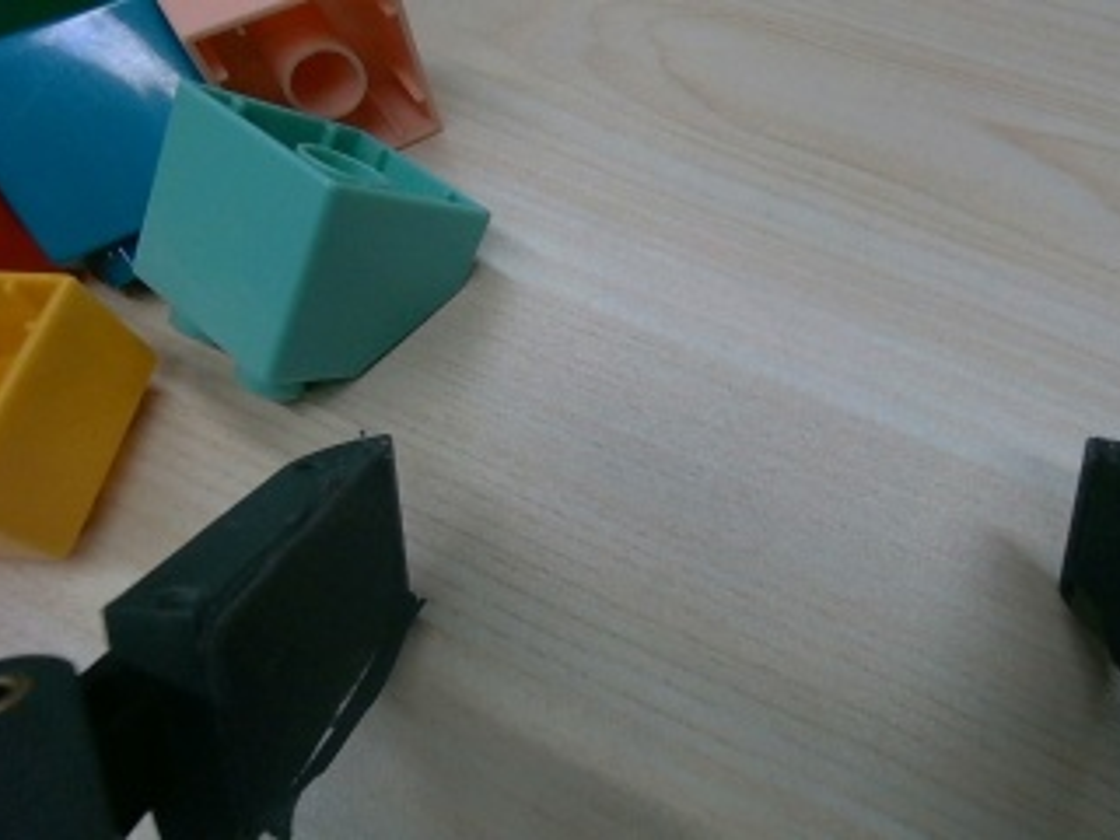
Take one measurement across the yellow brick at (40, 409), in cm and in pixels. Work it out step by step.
Real span ≈ 3.6 cm
Opposite edges: (40, 274), (40, 558)
Apparent span = 558 − 274 = 284 px
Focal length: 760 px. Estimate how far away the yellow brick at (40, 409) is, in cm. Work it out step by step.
Depth = focal length × real span ÷ apparent span = 760 × 3.6 ÷ 284 = 9.6 cm
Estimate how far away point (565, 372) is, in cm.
11.6
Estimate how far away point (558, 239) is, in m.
0.129
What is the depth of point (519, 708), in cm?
9.3
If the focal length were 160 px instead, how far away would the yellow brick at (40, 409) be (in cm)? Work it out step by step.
Depth = focal length × real span ÷ apparent span = 160 × 3.6 ÷ 284 = 2.0 cm
